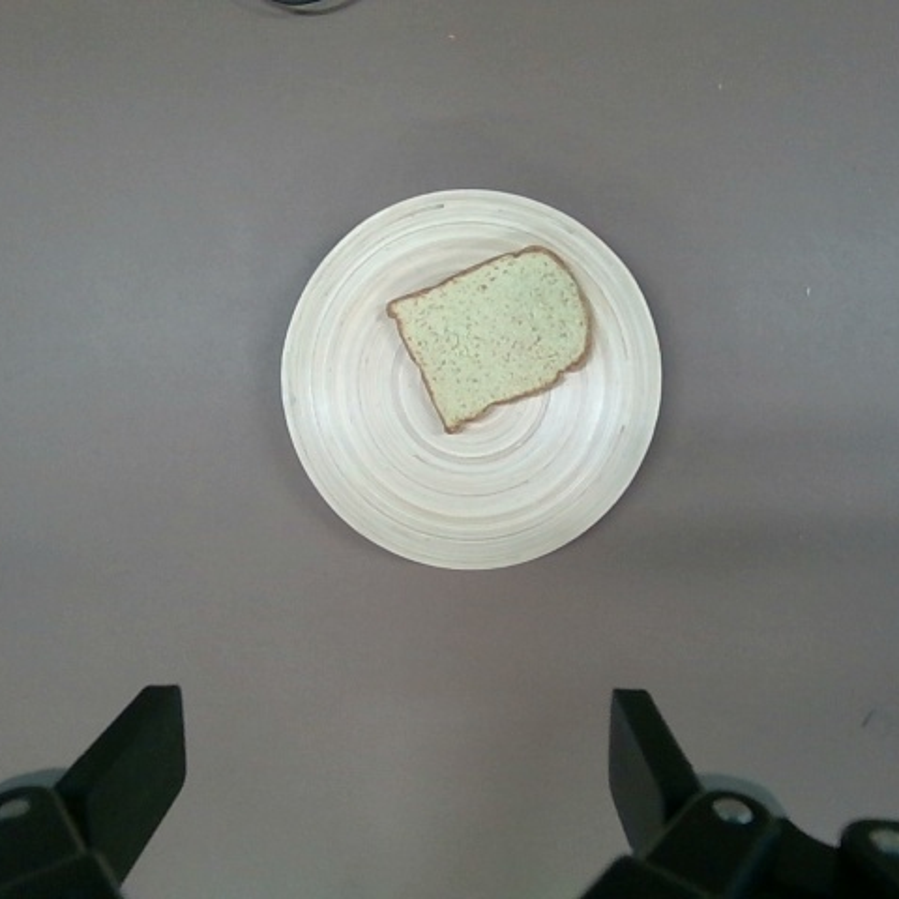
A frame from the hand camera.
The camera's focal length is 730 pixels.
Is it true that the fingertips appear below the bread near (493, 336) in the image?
Yes.
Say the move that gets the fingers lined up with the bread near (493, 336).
It needs 5.0 centimetres right and 12.2 centimetres up.
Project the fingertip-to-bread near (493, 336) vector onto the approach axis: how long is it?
Around 42.8 centimetres to go.
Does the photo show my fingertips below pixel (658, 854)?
No.
